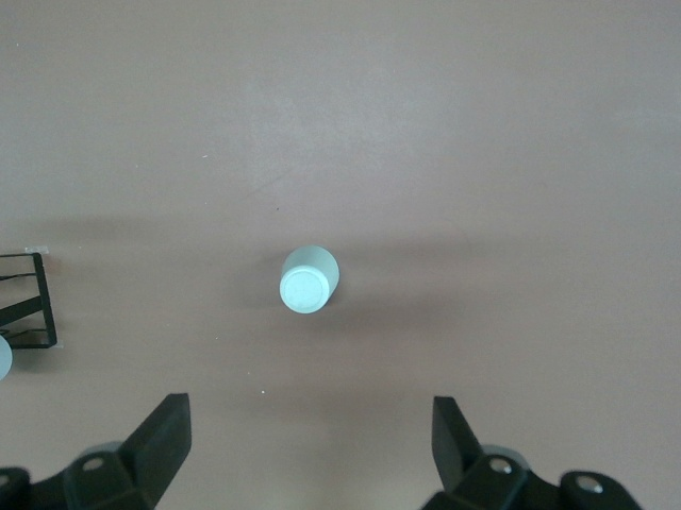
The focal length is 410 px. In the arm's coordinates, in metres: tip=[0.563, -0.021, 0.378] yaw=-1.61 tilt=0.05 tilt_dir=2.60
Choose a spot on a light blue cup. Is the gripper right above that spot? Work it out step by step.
Light blue cup: at (311, 273)
Where the gripper would land: (338, 257)
Offset right in the image: about -0.027 m
Offset up in the image: about -0.002 m
Image right, in the arm's axes = (cos(yaw), sin(yaw)) = (cos(-1.61), sin(-1.61)) = (-0.039, -0.999)
Image up, in the arm's axes = (-sin(yaw), cos(yaw)) = (0.999, -0.039)
Move = offset right * image right + offset up * image up = -0.027 * (-0.039, -0.999) + (-0.002) * (0.999, -0.039) = (-0.001, 0.027) m
New position = tip + move = (0.563, -0.021) + (-0.001, 0.027) = (0.562, 0.006) m
Length of the move = sqrt((-0.001)^2 + 0.027^2) = 0.027 m
Lined up (within 0.02 m)? 0.027 >= 0.02, so no
